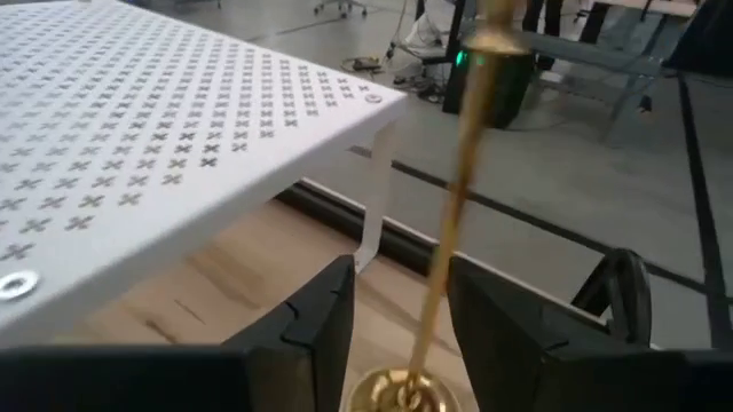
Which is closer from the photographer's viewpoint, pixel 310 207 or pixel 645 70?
pixel 310 207

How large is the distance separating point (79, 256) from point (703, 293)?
1978 mm

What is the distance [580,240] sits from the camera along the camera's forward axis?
163.9 cm

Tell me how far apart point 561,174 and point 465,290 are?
7.452 feet

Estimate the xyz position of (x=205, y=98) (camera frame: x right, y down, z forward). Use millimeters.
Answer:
(-85, -58, 196)

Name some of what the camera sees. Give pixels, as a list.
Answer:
- tall holder (451, 218)

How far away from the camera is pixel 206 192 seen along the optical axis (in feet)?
0.437

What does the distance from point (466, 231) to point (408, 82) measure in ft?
5.611

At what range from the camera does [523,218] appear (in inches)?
68.83

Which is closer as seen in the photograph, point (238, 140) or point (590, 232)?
point (238, 140)

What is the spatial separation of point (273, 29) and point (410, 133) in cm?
233.0

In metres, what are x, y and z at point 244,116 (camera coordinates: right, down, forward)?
(-0.060, -0.046, 0.183)

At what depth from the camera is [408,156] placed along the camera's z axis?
207.8 centimetres

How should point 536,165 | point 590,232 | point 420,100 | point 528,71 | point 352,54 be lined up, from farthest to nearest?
point 352,54 > point 420,100 > point 528,71 > point 536,165 > point 590,232

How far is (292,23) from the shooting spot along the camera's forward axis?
401.6 cm

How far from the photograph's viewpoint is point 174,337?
23.4 cm

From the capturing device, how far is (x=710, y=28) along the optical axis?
3.617 metres

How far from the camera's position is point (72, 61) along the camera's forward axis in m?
0.221
